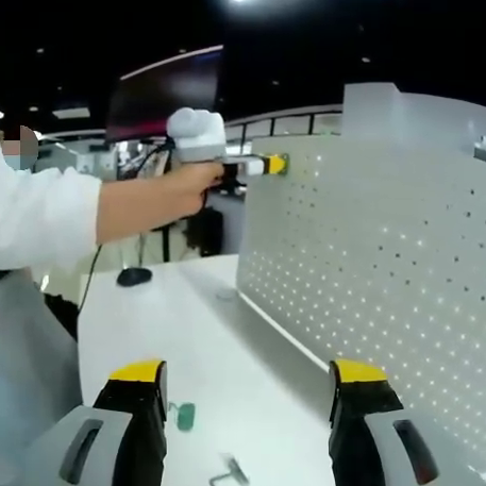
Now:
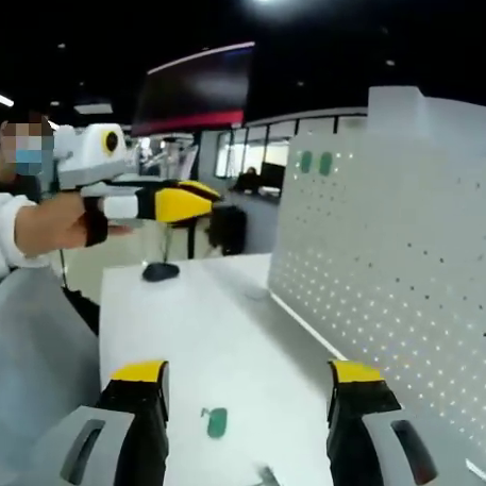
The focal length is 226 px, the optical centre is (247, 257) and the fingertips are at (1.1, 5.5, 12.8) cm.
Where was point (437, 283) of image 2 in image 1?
[410, 285]
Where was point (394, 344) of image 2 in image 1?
[367, 346]
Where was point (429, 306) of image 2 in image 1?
[402, 310]
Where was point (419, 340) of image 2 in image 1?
[393, 343]
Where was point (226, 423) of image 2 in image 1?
[194, 417]
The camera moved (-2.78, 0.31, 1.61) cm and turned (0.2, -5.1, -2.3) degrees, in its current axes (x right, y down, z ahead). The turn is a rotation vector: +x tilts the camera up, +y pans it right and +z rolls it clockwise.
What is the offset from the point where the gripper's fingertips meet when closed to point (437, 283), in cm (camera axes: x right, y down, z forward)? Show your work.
Same point in image 1: (410, 285)
Lens distortion: too large to triangulate
Depth ≈ 20.4 cm
Right of the camera ≈ 23.5 cm
Down from the camera ≈ 3.2 cm
Offset = (right, down, depth) - fingertips = (23.5, 3.2, 20.4) - (1.1, 5.5, 12.8) = (22.4, -2.3, 7.6) cm
If I closed now, would that point be between the fingertips? no
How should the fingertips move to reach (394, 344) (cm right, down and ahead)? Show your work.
Same point in image 1: (367, 346)
Lens distortion: too large to triangulate
Depth ≈ 26.0 cm
Right of the camera ≈ 21.3 cm
Down from the camera ≈ 12.6 cm
Offset = (right, down, depth) - fingertips = (21.3, 12.6, 26.0) - (1.1, 5.5, 12.8) = (20.2, 7.1, 13.2) cm
If I closed now, would that point be between the fingertips? no
